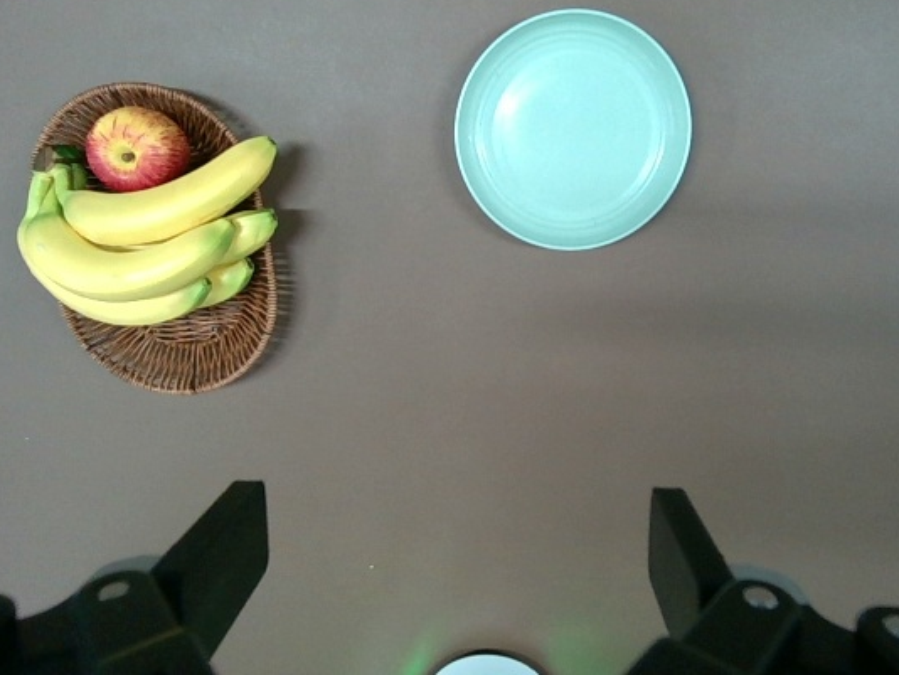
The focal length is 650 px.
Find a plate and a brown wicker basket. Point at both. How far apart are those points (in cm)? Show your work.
Plate: pixel (571, 123), depth ≈ 56.2 cm
Brown wicker basket: pixel (197, 354), depth ≈ 61.3 cm
Offset across the image ≈ 40.3 cm
Depth offset = 61.3 − 56.2 = 5.1 cm
Straight-line distance = √(offset across the image² + depth offset²) = √(40.3² + 5.1²) = 40.6 cm
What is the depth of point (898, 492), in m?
0.64
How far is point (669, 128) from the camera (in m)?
0.55
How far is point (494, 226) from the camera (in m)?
0.59
